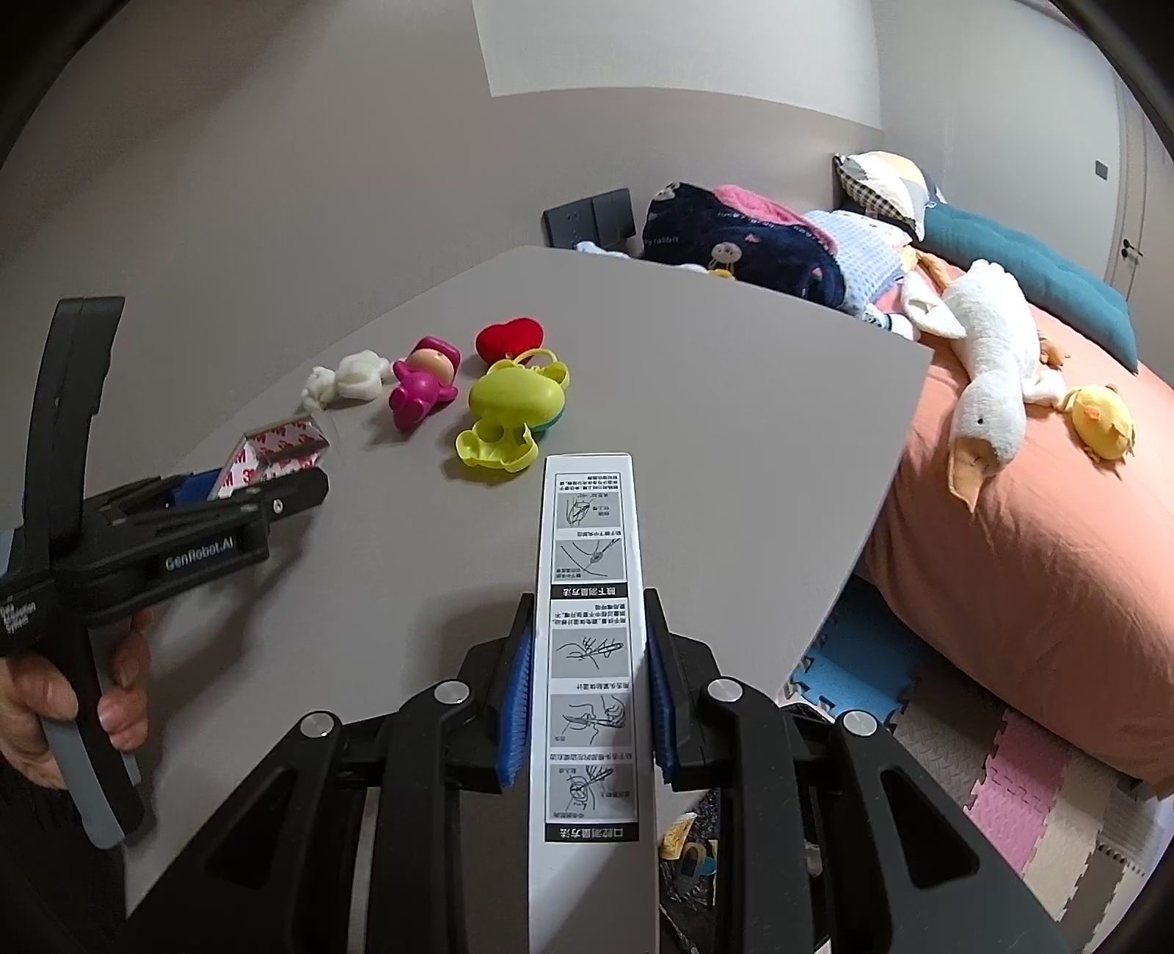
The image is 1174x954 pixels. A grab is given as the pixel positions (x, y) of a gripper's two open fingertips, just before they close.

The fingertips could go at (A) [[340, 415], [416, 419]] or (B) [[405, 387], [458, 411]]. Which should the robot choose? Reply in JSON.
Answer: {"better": "B", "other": "finger_hits_object"}

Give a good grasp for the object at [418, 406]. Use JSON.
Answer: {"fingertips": [[382, 409], [469, 398]]}

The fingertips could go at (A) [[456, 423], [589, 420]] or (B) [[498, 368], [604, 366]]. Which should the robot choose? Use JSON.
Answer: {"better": "A", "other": "slips"}

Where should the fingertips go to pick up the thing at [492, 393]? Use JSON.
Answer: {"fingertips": [[465, 413], [585, 418]]}

